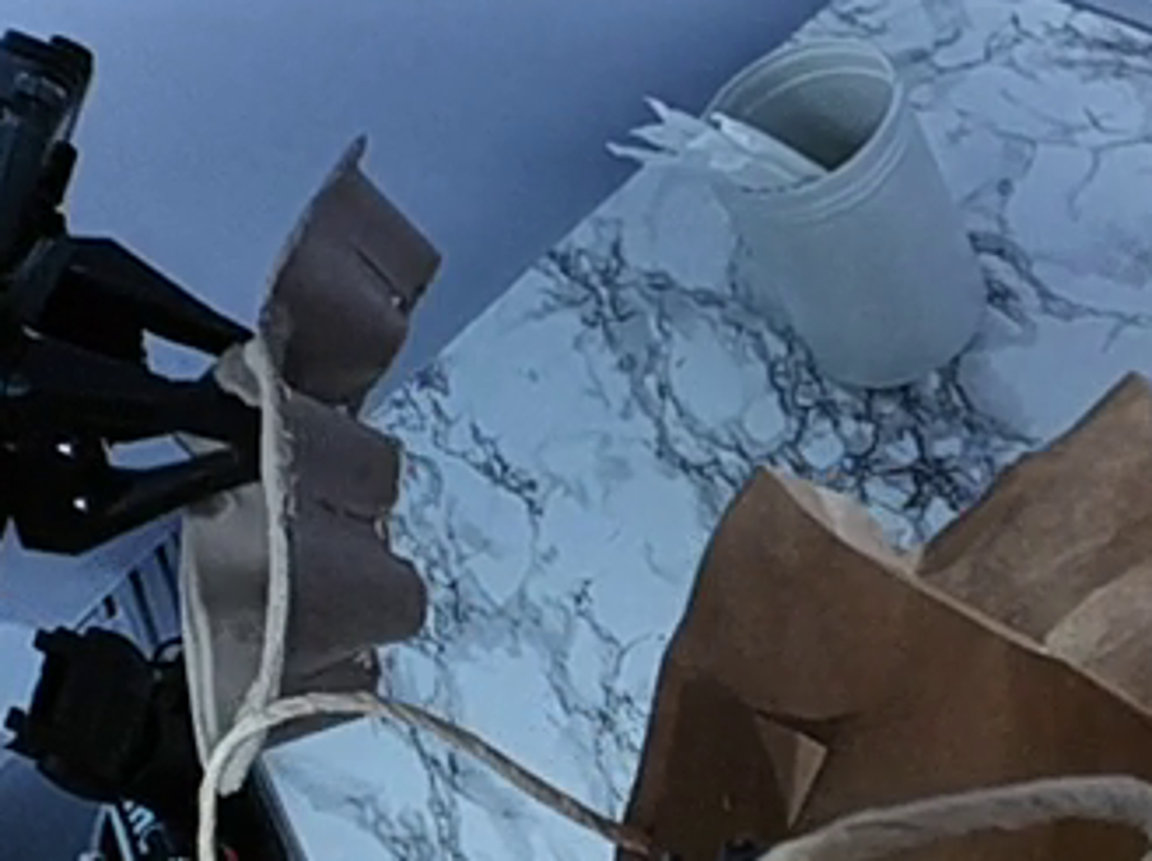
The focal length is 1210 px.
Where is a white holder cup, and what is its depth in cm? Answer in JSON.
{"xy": [866, 257], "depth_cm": 56.7}
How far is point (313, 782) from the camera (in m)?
0.63
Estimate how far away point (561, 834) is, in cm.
54.6
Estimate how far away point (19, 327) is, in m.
0.29
